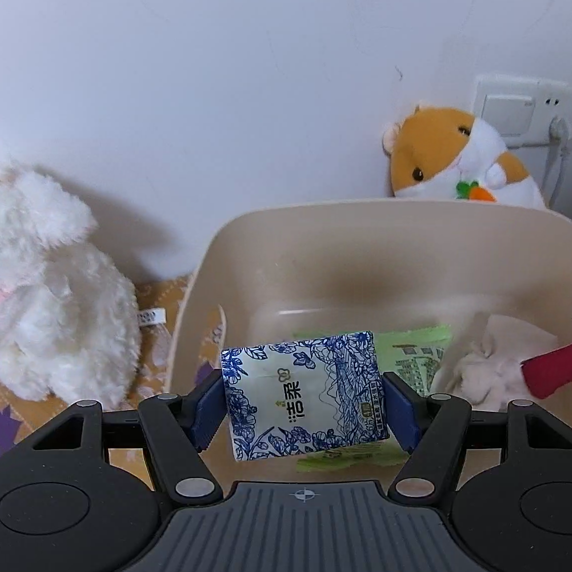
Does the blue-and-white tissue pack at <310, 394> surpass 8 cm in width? nope
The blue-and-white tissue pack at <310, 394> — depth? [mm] Looking through the camera, the blue-and-white tissue pack at <310, 394> is about 134 mm away.
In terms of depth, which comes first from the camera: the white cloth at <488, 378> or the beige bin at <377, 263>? In this photo, of the white cloth at <488, 378> and the beige bin at <377, 263>, the one closer to the camera is the white cloth.
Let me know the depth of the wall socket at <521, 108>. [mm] The wall socket at <521, 108> has a depth from the camera of 325 mm.
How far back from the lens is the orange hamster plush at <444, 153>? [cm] From the lens, the orange hamster plush at <444, 153> is about 27.5 cm away.
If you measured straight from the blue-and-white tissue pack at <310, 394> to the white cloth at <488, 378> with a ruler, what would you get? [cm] The distance from the blue-and-white tissue pack at <310, 394> to the white cloth at <488, 378> is 15.6 cm.
